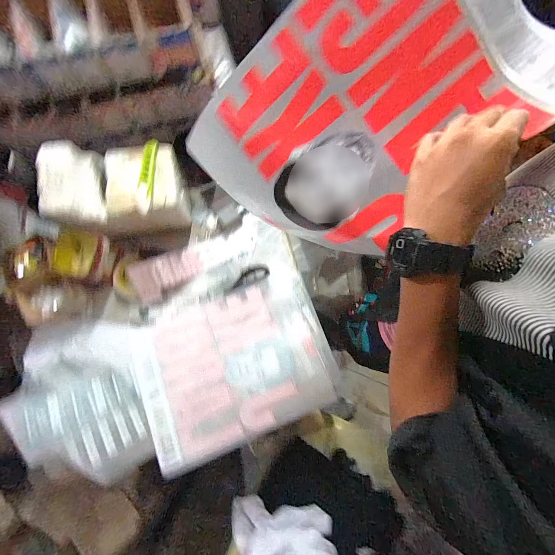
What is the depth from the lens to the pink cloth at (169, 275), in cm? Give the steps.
Edge pixels: (130, 288), (202, 263)
True size parallel to the image plane ≈ 16.9 cm
Apparent size = √((202 - 130)² + (288 - 263)²) = 76 px
Focal length ≈ 260 px
Distance = focal length · true size / apparent size = 260 · 16.9 / 76 = 57.8 cm
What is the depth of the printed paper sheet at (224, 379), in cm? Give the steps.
Edge pixels: (144, 406), (323, 333)
True size parallel to the image plane ≈ 40.8 cm
Apparent size = √((323 - 144)² + (406 - 333)²) = 193 px
Distance = focal length · true size / apparent size = 260 · 40.8 / 193 = 55.0 cm
